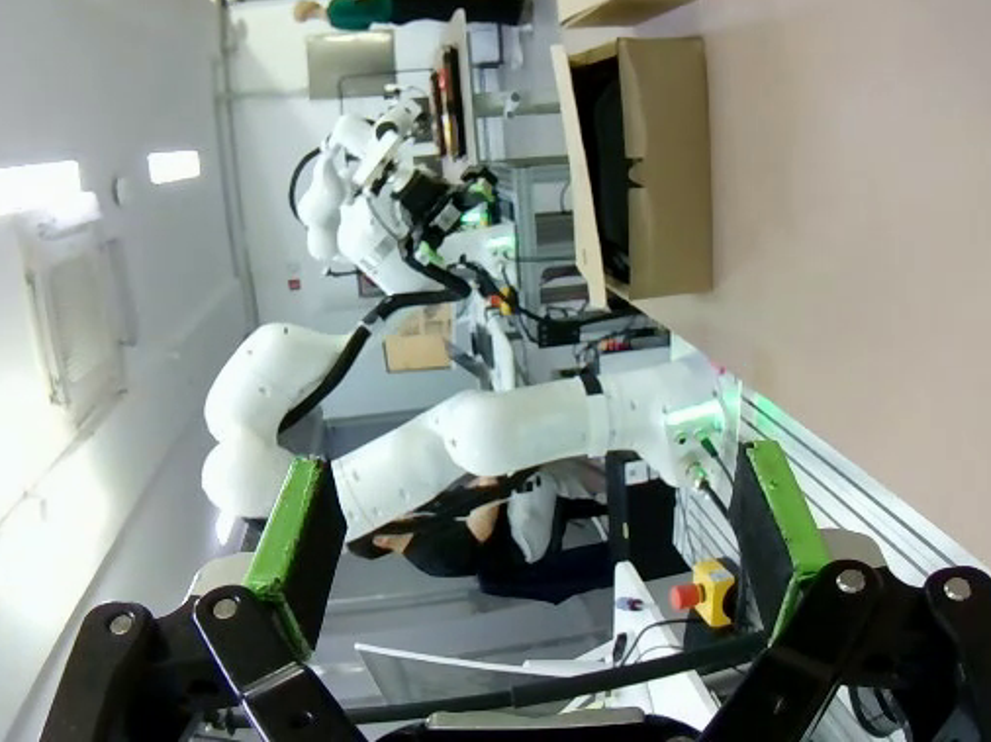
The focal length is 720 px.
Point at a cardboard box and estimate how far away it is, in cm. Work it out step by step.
Position in the image: (655, 173)
Edges: (626, 37), (656, 296)
Size in pixels = sqrt((656 - 626)^2 + (296 - 37)^2) = 261 px
Actual size: about 23.9 cm
Distance from the camera = focal length * actual size / size in pixels = 720 * 23.9 / 261 = 65.9 cm
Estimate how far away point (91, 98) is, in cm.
298.6
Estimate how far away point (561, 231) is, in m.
2.684
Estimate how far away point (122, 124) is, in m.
3.356
